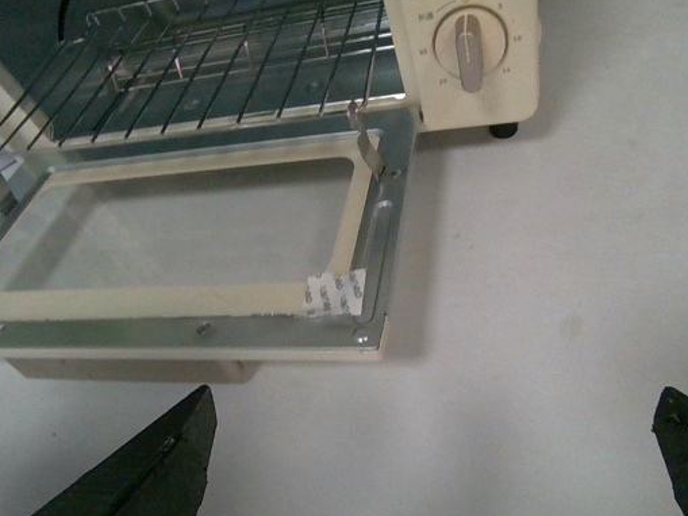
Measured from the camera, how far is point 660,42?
13.99 inches

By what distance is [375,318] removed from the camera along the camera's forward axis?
221mm

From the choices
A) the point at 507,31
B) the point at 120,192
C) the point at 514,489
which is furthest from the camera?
the point at 120,192

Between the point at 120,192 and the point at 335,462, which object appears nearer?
the point at 335,462

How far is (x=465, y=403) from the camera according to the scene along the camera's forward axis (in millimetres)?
229

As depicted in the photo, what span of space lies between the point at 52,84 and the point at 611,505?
17.10 inches

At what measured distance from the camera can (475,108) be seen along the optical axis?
0.295 metres

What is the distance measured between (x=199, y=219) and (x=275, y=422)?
6.54 inches

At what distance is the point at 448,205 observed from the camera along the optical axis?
0.310 meters

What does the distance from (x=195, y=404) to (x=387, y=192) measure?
19.3cm

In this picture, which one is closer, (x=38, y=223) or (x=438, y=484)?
(x=438, y=484)

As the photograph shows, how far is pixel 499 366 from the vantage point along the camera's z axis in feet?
0.774

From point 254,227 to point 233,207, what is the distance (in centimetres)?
3.0

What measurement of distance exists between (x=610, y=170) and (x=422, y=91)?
11.4 cm

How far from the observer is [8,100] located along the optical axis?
0.373 meters

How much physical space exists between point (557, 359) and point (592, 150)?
0.142 m

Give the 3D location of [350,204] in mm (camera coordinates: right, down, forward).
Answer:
(4, -27, 272)

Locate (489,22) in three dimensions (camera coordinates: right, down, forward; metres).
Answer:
(0.070, -0.112, 0.255)

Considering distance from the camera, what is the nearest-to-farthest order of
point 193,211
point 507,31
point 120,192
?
point 507,31, point 193,211, point 120,192

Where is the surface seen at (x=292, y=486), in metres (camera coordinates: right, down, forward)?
(-0.022, 0.098, 0.228)

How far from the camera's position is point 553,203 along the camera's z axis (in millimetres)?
290

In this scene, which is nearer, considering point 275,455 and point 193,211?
point 275,455

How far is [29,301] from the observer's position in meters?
0.293
